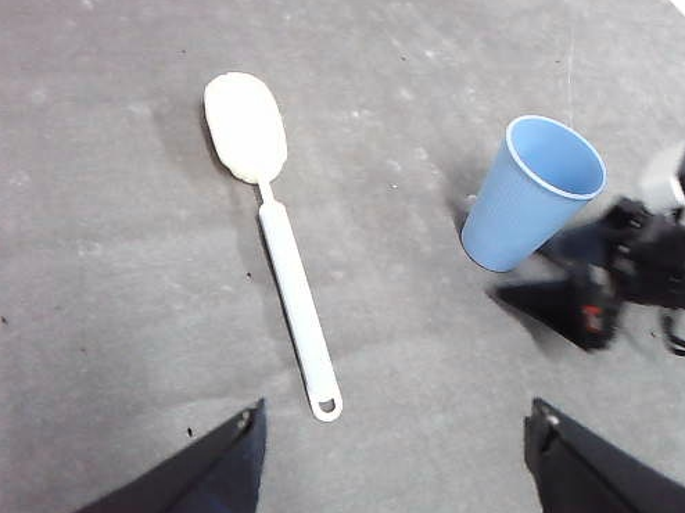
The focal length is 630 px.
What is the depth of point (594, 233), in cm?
44.8
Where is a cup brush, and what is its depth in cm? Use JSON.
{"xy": [278, 239], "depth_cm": 43.7}
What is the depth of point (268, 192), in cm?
45.8
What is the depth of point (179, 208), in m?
0.45
